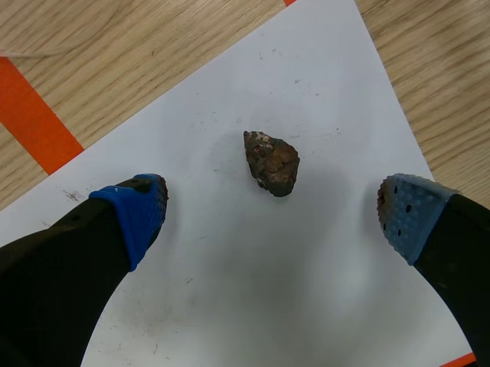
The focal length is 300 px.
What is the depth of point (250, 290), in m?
0.148
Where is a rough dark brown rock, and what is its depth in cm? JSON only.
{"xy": [272, 160], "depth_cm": 10.7}
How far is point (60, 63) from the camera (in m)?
0.112
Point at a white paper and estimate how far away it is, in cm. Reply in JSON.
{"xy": [253, 278], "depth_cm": 14.6}
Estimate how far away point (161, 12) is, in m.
0.108
